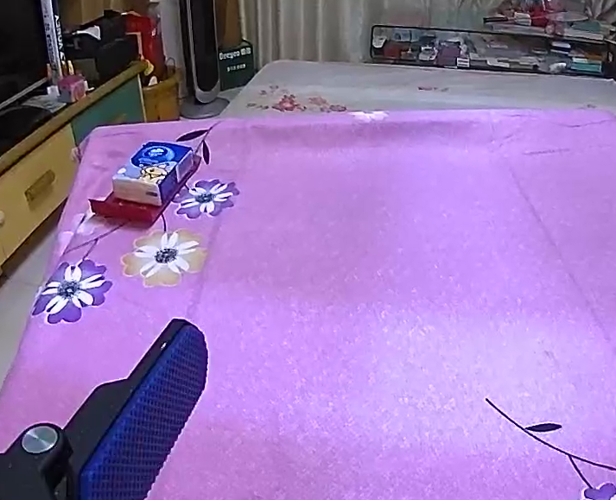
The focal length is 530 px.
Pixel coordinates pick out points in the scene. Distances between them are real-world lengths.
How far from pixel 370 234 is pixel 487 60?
2.301 meters

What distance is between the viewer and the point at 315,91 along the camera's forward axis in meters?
2.264

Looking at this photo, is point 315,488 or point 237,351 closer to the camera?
point 315,488

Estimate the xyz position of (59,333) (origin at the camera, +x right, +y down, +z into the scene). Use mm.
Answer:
(-182, 64, 353)

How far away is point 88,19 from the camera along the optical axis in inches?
75.81

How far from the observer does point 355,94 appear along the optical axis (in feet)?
7.232

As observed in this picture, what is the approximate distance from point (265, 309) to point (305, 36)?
2811mm

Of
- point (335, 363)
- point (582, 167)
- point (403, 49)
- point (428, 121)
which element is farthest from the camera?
point (403, 49)

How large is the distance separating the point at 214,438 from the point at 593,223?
13.80 inches

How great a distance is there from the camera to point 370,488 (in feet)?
0.827

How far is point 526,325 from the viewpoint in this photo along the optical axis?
330 millimetres

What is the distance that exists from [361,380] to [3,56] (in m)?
1.968

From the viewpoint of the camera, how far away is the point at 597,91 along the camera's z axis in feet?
6.889

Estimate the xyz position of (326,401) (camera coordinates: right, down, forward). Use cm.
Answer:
(0.8, 8.8, 29.9)

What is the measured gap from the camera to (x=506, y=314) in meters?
0.341

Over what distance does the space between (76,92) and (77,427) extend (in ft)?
6.589

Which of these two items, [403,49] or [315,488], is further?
[403,49]

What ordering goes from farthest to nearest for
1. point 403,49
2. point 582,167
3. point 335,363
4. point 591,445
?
point 403,49 → point 582,167 → point 335,363 → point 591,445

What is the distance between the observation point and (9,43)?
168.4 centimetres

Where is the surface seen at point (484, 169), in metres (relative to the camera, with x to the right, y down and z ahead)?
(0.171, -0.077, 0.494)

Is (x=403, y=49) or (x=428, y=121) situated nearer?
(x=428, y=121)

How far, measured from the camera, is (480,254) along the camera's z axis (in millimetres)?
394

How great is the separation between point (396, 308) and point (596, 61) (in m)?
2.531
